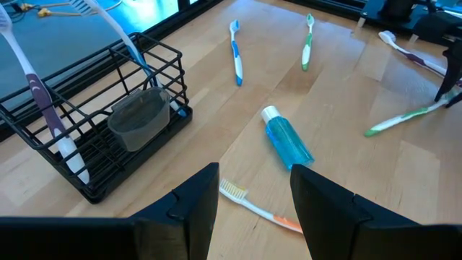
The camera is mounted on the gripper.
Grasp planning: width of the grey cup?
About 62 mm
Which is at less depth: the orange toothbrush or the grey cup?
The grey cup
